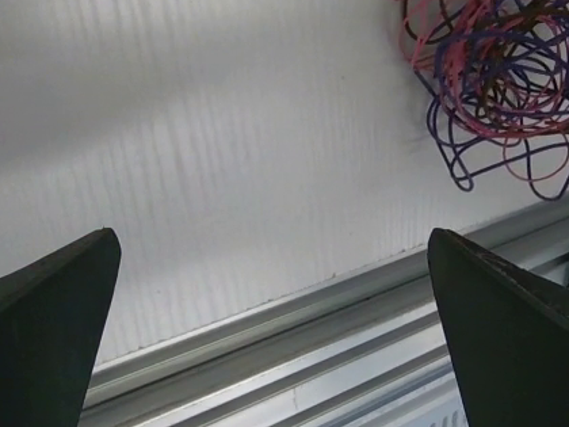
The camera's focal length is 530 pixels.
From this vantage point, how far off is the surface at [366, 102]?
24.5 cm

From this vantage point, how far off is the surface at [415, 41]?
24.5 cm

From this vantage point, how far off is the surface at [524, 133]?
26.1 cm

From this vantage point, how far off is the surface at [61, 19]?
17.4 cm

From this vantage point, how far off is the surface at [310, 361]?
29.6 cm

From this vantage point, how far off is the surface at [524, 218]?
33.6 cm

